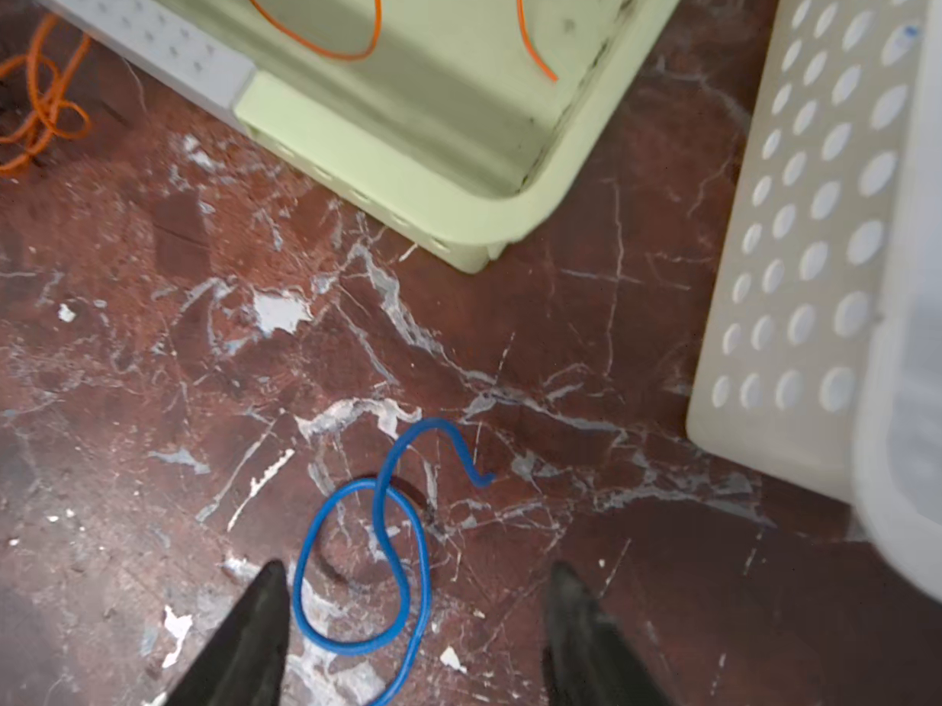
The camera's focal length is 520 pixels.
Robot, how far forward along the gripper's axis is the white basket at (909, 418) from your fingertips, in mm? Answer in a sentence. I'd say 66 millimetres.
What lateral offset separates the white basket at (909, 418) from the gripper's fingertips, in mm? Tell me briefly. Looks like 161 millimetres to the right.
